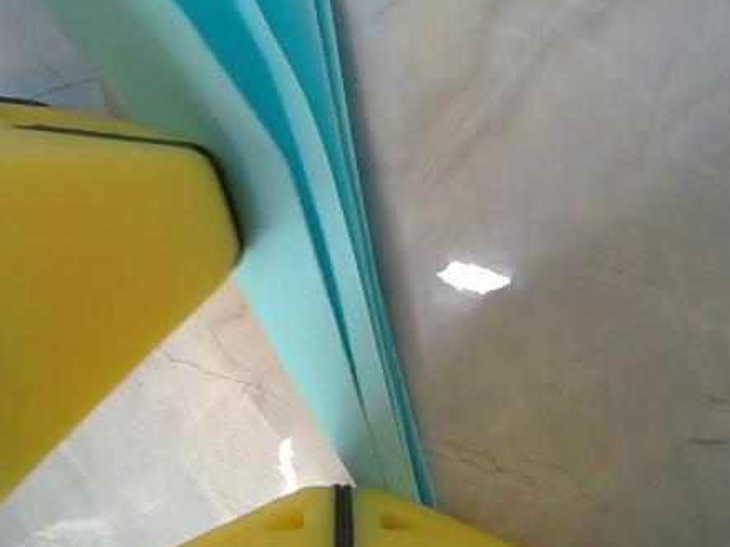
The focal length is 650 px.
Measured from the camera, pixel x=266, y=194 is 0.077 metres away.
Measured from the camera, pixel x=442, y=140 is 0.065 metres away.
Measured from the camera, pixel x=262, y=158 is 0.075 metres away.
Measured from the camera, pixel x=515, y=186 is 0.062 metres away.
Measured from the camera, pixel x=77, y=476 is 0.187 metres away.
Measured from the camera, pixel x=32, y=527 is 0.255 metres away.
